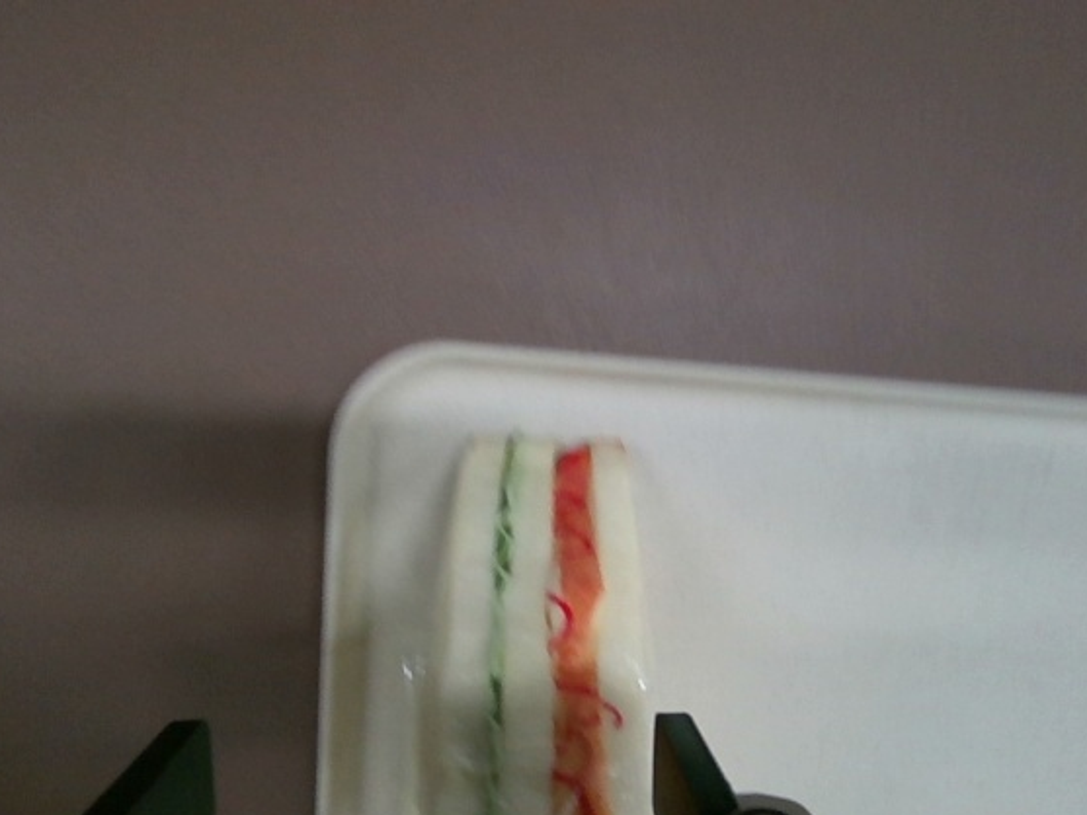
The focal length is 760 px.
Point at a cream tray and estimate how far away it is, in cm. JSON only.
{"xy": [886, 585], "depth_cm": 25.4}
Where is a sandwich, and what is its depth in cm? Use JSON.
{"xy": [533, 646], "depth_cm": 18.1}
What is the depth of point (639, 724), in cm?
18.4
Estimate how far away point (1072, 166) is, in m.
0.246
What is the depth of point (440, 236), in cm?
23.1
